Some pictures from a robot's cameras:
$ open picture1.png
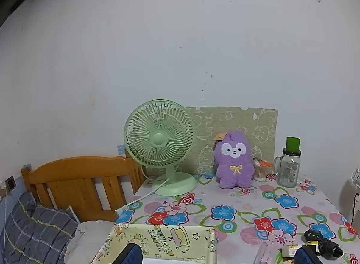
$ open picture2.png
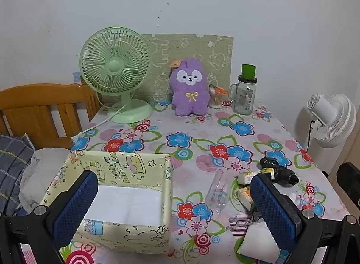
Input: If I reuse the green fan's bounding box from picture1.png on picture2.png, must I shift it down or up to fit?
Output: up
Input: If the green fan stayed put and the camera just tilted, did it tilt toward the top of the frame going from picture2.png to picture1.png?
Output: yes
